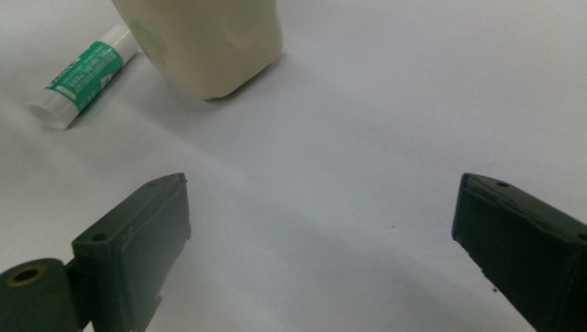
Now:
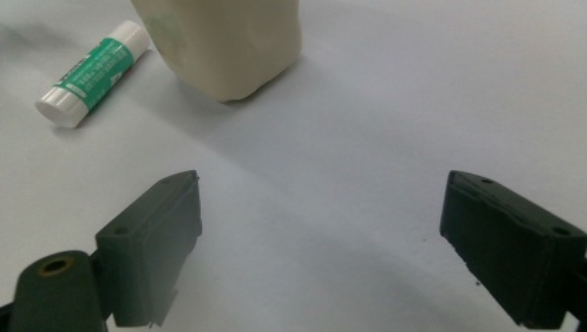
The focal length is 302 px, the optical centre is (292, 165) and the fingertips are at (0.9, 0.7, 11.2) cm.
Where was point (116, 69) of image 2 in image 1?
[106, 71]
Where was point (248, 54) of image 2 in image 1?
[227, 53]
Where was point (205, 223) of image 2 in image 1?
[194, 227]
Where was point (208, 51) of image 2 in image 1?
[187, 51]
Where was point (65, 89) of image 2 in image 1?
[56, 91]
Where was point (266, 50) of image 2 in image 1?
[245, 48]
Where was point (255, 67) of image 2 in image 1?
[235, 65]
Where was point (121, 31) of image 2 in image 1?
[110, 34]
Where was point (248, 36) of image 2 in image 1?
[225, 35]
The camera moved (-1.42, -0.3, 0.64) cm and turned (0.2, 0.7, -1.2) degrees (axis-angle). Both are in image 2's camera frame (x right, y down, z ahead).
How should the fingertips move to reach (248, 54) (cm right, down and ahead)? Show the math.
Same point in image 1: (227, 53)
Lens distortion: small
Without the rotation = (227, 53) rotated by (-0.2, -0.7, 1.2) degrees = (226, 53)
Parallax in x = 226 - 248 = -22 px
Pixels from centre = 226 - 292 = -66 px
Depth = (focal length * move right - pixels from centre * move ahead) / parallax = (302 * (-1.42) - (-66) * 0.64) / (-22) = (-428.84 - (-42.24)) / (-22) = -386.6 / (-22) = 17.6 cm
Right of the camera = (x - centre x) * depth / focal length = (248 - 292) * 17.6 / 302 = -2.6 cm
Down from the camera = (y - centre y) * depth / focal length = (54 - 165) * 17.6 / 302 = -6.5 cm
Offset = (right, down, depth) - fingertips = (-2.6, -6.5, 17.6) - (0.9, 0.7, 11.2) = (-3.5, -7.2, 6.4) cm
Between the fingers? no
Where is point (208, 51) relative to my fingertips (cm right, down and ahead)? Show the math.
Same point in image 1: (187, 51)
Lens distortion: small
Without the rotation = (187, 51) rotated by (-0.2, -0.7, 1.2) degrees = (185, 49)
Parallax in x = 185 - 208 = -23 px
Pixels from centre = 185 - 292 = -107 px
Depth = (focal length * move right - pixels from centre * move ahead) / parallax = (302 * (-1.42) - (-107) * 0.64) / (-23) = (-428.84 - (-68.48)) / (-23) = -360.36 / (-23) = 15.7 cm
Right of the camera = (x - centre x) * depth / focal length = (208 - 292) * 15.7 / 302 = -4.4 cm
Down from the camera = (y - centre y) * depth / focal length = (51 - 165) * 15.7 / 302 = -5.9 cm
Offset = (right, down, depth) - fingertips = (-4.4, -5.9, 15.7) - (0.9, 0.7, 11.2) = (-5.3, -6.6, 4.5) cm
Between the fingers? no
